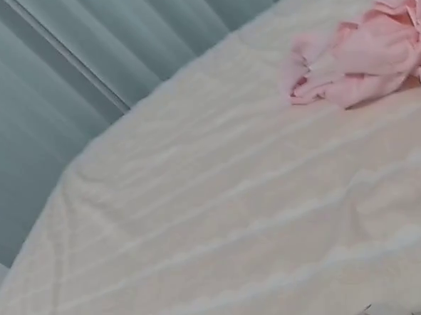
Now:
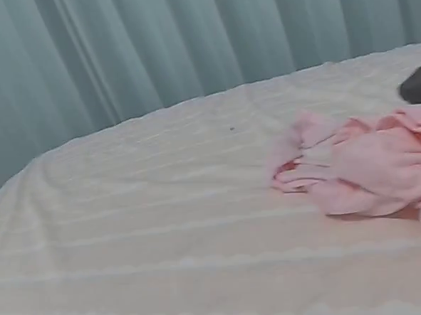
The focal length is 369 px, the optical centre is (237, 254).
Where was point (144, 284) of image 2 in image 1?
[214, 215]
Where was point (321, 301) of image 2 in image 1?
[362, 170]
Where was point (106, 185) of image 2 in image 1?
[146, 162]
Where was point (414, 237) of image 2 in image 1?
[420, 99]
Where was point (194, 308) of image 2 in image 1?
[263, 213]
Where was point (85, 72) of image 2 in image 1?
[83, 77]
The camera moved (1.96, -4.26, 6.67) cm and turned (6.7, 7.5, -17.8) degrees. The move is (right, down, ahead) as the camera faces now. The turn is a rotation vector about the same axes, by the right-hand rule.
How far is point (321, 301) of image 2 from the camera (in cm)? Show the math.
Same point in image 1: (362, 170)
Lens distortion: too large to triangulate
Depth ~ 27.4 cm
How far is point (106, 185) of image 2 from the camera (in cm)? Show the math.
Same point in image 1: (146, 162)
Lens distortion: too large to triangulate
Depth ~ 71.3 cm
